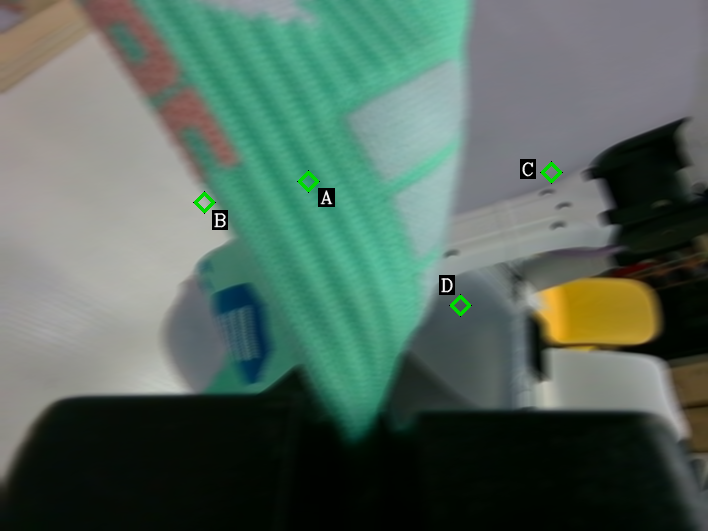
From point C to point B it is 546 mm.
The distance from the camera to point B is 480 mm.
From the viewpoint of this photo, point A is 70 mm away.
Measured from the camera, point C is 708 mm away.
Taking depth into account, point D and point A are 749 mm apart.
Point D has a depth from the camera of 789 mm.
